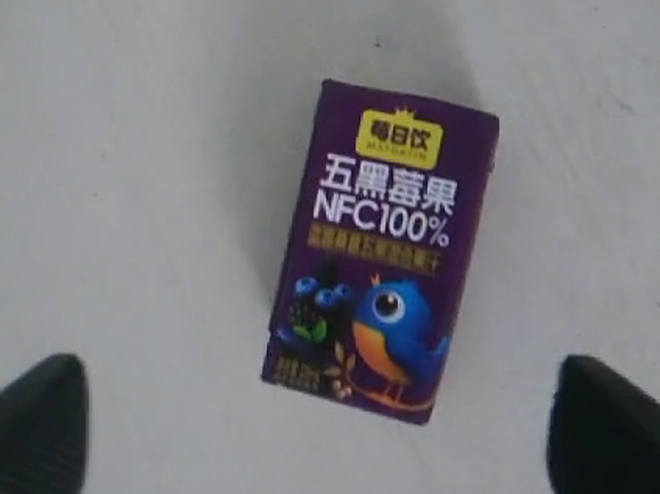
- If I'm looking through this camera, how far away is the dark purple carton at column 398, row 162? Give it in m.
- About 0.213 metres.
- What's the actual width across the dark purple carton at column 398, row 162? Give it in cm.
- About 5.0 centimetres.
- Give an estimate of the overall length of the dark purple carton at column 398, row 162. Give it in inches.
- About 3.4 inches.
